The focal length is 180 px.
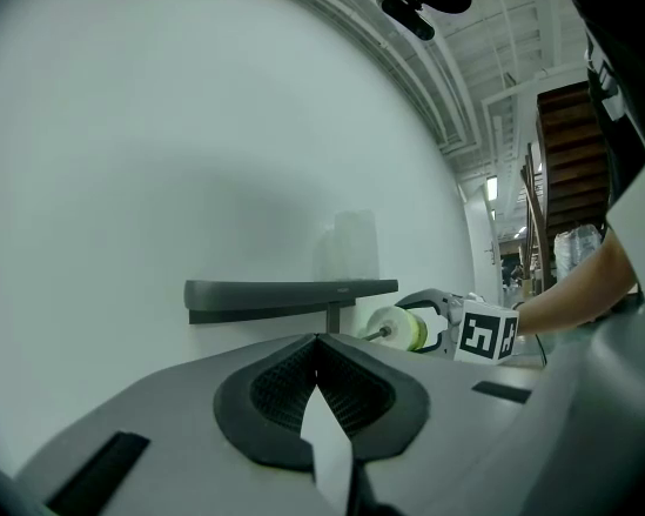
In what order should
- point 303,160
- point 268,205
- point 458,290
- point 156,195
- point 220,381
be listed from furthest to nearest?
point 458,290 → point 303,160 → point 268,205 → point 156,195 → point 220,381

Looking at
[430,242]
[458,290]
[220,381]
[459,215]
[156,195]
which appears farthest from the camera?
[459,215]

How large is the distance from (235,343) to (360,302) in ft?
0.818

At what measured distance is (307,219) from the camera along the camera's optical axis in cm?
28.9

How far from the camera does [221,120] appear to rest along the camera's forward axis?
199 millimetres

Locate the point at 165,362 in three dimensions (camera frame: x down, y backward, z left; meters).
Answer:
(0.119, -0.140, 0.171)

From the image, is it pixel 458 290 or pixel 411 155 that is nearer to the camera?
pixel 411 155

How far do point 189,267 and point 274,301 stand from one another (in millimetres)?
117

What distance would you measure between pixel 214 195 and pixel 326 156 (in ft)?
0.809

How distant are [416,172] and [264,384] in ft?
3.309

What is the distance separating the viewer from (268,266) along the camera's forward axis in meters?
0.235

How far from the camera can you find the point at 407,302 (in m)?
0.318

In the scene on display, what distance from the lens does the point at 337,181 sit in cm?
35.5

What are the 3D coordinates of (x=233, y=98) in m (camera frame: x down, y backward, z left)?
(-0.266, -0.210, 0.148)

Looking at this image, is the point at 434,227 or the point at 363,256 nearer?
the point at 363,256

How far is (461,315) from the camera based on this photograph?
0.220m

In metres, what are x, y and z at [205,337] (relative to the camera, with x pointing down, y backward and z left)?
(0.095, -0.174, 0.135)

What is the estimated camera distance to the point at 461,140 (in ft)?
5.310

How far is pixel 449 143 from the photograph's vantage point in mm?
1743

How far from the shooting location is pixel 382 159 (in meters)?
0.528

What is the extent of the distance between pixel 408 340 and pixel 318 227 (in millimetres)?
250

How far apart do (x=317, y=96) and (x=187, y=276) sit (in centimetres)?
49.2

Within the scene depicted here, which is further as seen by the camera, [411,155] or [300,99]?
[411,155]
